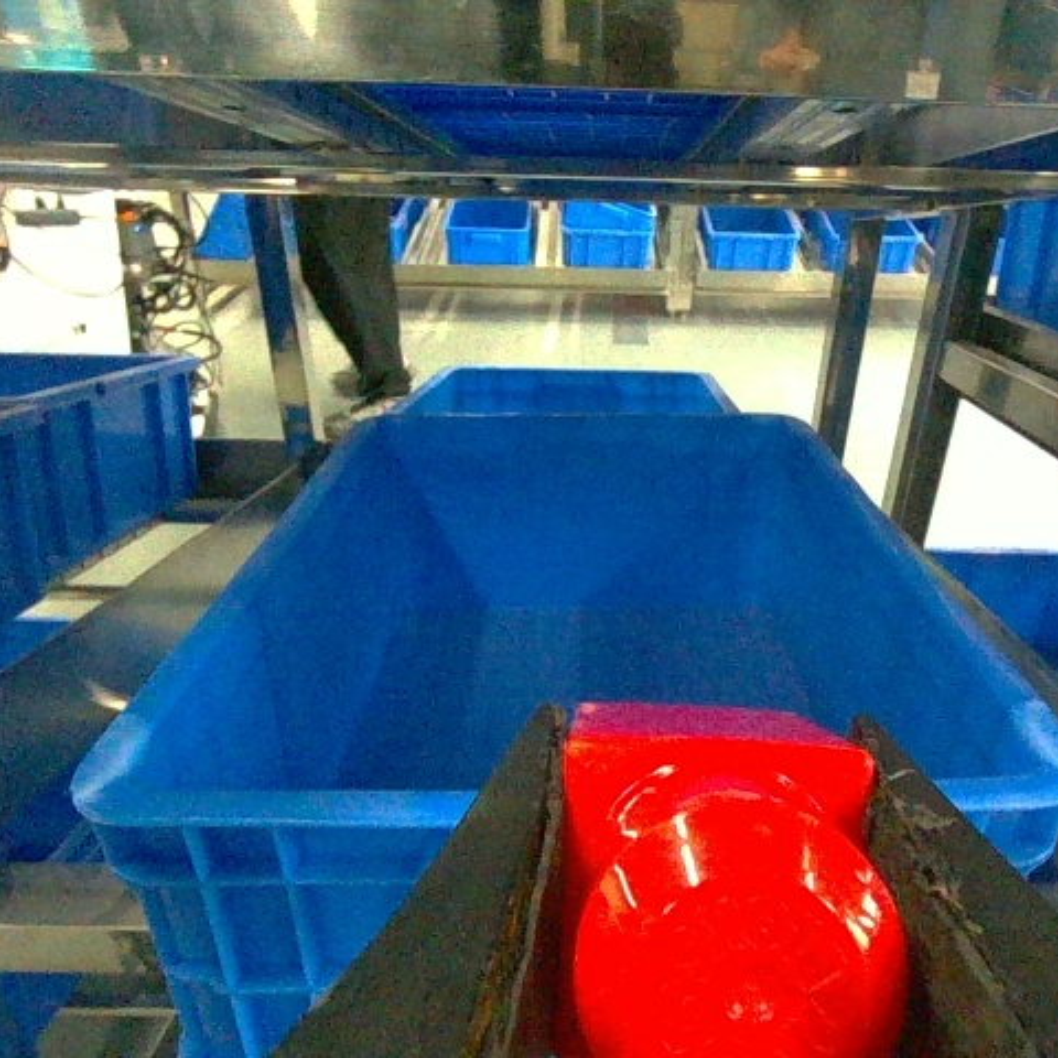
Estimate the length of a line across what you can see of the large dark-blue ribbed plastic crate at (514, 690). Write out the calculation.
True size ≈ 34.4 cm
Endpoints: (74, 797), (946, 586)
Apparent size = √((946 - 74)² + (797 - 586)²) = 897 px
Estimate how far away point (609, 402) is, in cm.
112.6
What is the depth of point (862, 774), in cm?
8.4
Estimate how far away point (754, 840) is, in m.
0.07
